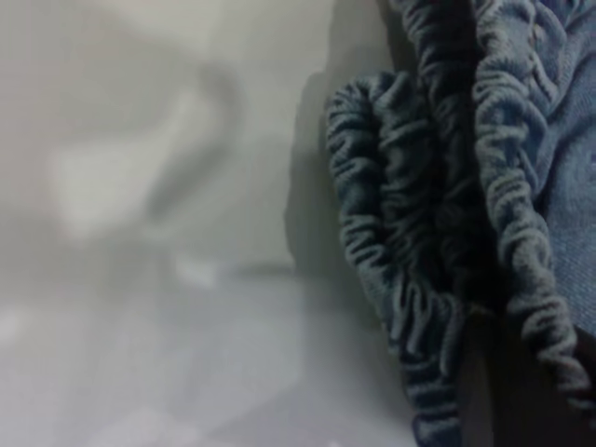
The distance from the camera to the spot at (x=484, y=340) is 11.5 centimeters.
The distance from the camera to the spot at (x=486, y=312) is 12.5 centimeters.
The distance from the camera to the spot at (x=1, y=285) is 11.5 centimeters.
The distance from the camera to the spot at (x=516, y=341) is 10.9 centimeters.
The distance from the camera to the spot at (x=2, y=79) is 11.3 centimeters.
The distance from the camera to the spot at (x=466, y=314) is 12.8 centimeters.
